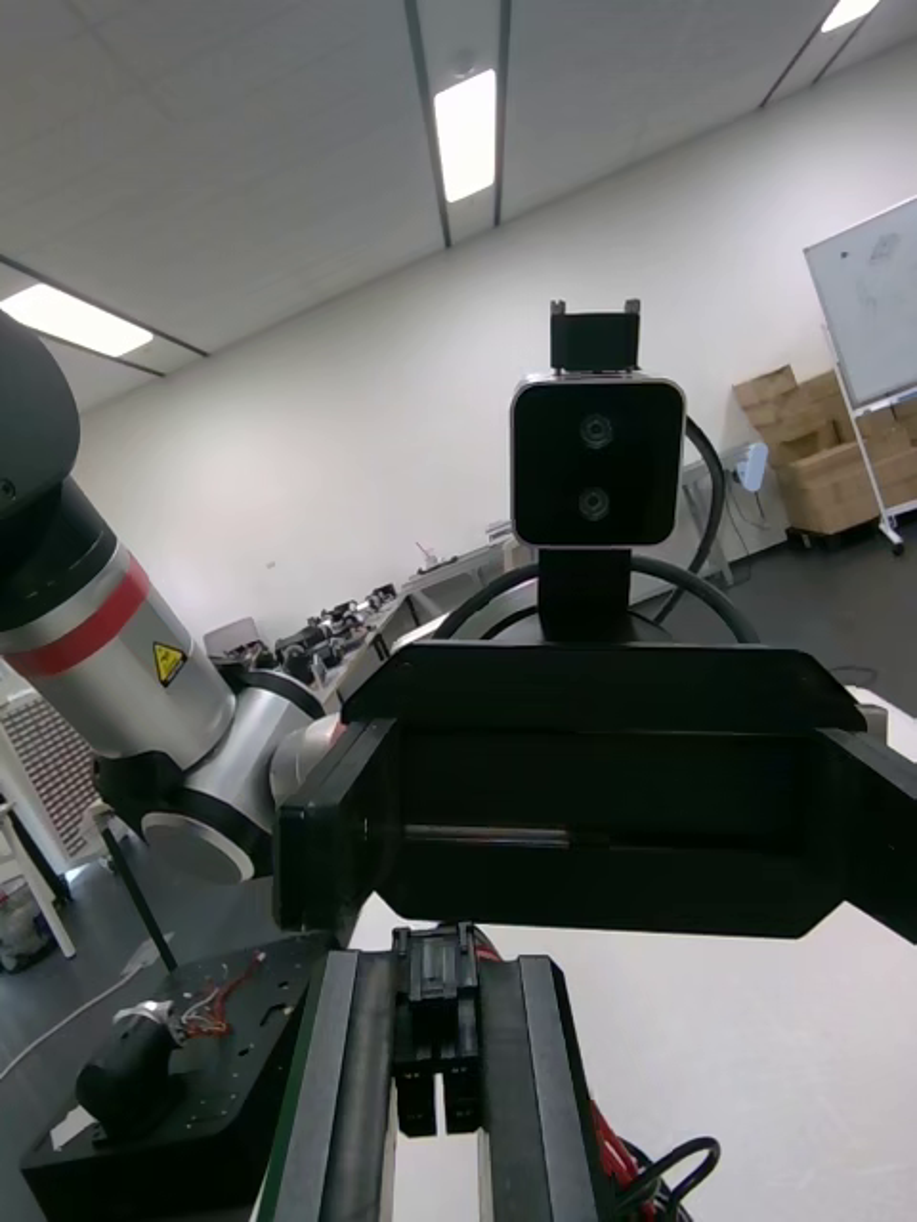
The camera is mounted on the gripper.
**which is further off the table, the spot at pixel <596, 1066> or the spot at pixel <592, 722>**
spot at pixel <592, 722>

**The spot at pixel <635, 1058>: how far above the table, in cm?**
0.0

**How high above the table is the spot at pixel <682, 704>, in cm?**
40.2

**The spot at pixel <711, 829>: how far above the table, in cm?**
37.6

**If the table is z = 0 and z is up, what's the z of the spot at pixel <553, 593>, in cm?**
42.4

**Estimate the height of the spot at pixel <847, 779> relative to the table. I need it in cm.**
38.4

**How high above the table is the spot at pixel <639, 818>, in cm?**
38.3

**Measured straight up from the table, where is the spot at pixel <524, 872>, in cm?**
38.1

